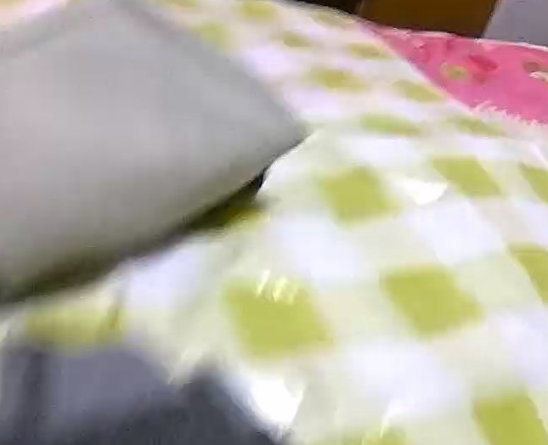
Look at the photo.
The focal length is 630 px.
Compute the depth difference, the spot at pixel (240, 16) minus the spot at pixel (90, 21). Tell me briefly.
Answer:
Estimated 0.358 meters.
Could you estimate how far the spot at pixel (67, 108) is from the camera? Answer in a sentence.
Answer:
The spot at pixel (67, 108) sits about 0.360 meters away.
How far does the spot at pixel (48, 441) lie from the point of view of this shot? Answer in a sentence.
Answer:
The depth is 0.253 meters.
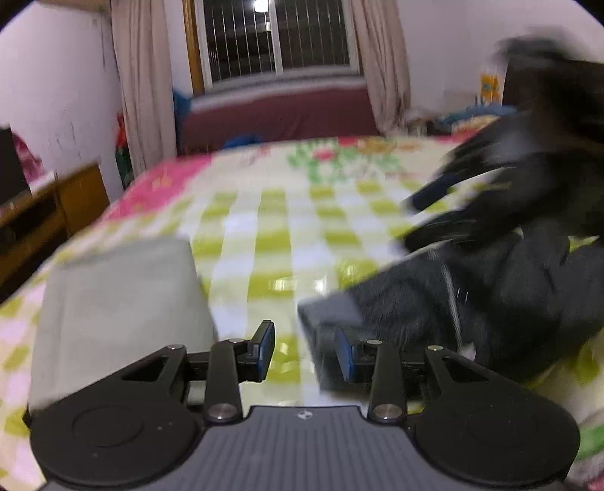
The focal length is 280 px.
Compute the depth difference, the spot at pixel (390, 101) minus the spot at pixel (447, 386). Tell me briefly.
Answer:
Estimated 1.833 meters.
Could you estimate how far the spot at pixel (380, 385) is from the camera? Answer in a sentence.
Answer:
The spot at pixel (380, 385) sits about 0.072 meters away.
How far does the spot at pixel (85, 354) lie from the point of view of this shot? Answer in a sentence.
Answer:
The depth is 0.172 meters.
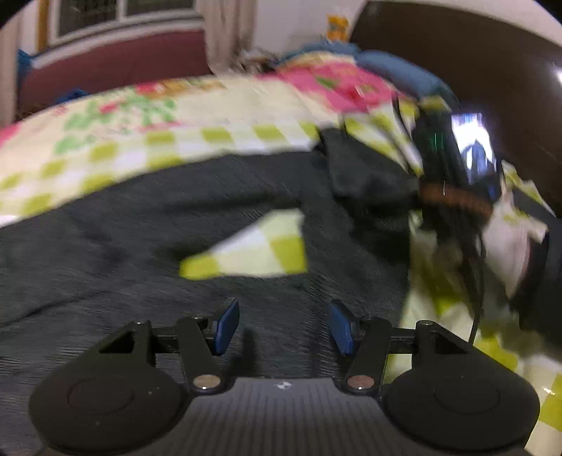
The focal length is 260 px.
Compute the depth difference, the spot at pixel (143, 47) minus the spot at pixel (198, 196). Tell me briefly.
Answer:
Estimated 0.998 meters.
Could you estimate how far the spot at pixel (383, 429) is from the camera? Answer in a sentence.
Answer:
The spot at pixel (383, 429) sits about 0.042 meters away.
How far does the spot at pixel (76, 275) lie from the point of view of this shot? Answer in a sentence.
Answer:
The depth is 0.184 meters.
